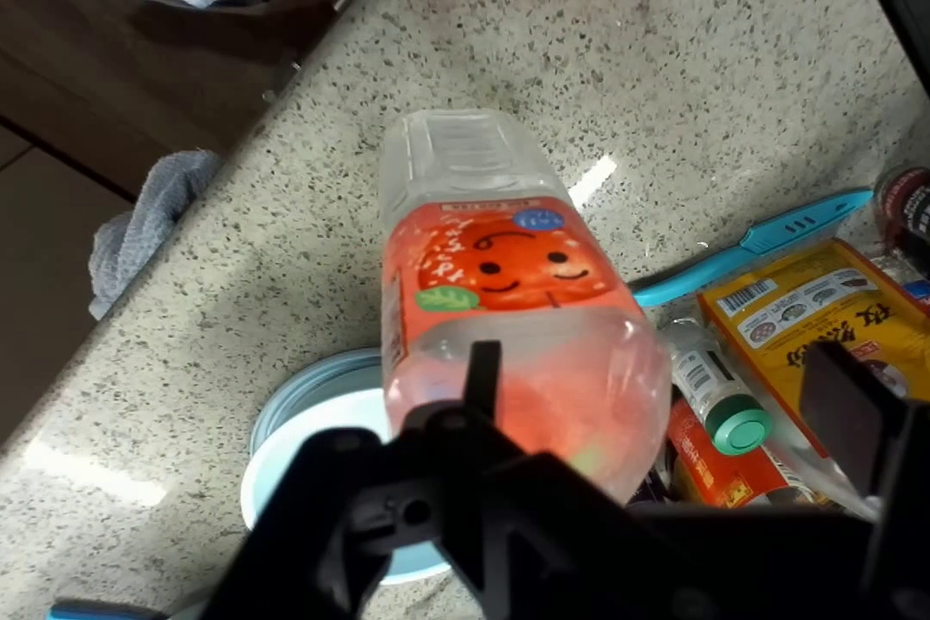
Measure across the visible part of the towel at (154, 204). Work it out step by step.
True size: about 14.1 cm
Edge pixels: (91, 288), (197, 150)
Size in pixels = sqrt((197 - 91)^2 + (288 - 150)^2) = 174 px
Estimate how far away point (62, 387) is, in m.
0.42
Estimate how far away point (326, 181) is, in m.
0.38
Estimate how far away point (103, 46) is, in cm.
103.4
